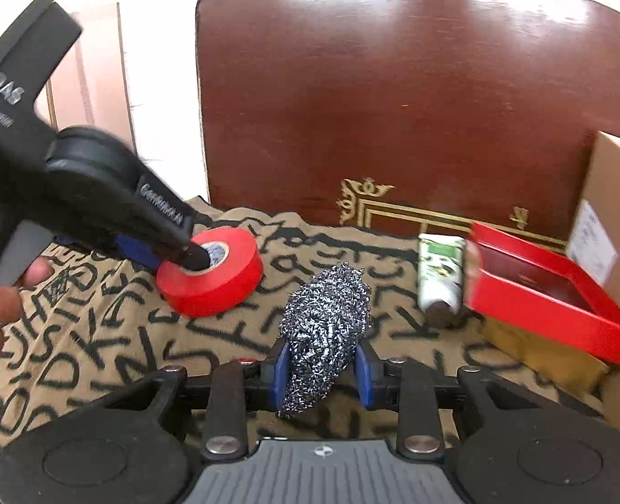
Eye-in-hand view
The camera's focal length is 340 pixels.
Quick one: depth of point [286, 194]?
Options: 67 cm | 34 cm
34 cm
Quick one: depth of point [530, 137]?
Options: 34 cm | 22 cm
22 cm
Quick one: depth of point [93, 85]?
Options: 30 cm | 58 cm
30 cm
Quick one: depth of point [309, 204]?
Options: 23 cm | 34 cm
34 cm
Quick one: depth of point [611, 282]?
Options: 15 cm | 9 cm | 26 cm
15 cm
